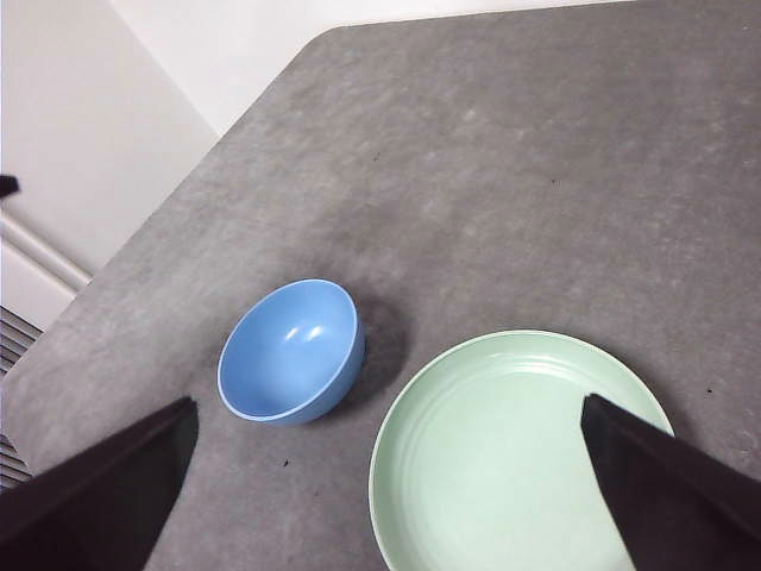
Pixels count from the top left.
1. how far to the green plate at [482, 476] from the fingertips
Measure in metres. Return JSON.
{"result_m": 0.274}
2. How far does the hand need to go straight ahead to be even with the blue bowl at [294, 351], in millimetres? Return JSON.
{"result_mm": 348}
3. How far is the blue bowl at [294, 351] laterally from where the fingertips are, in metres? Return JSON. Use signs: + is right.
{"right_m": -0.091}
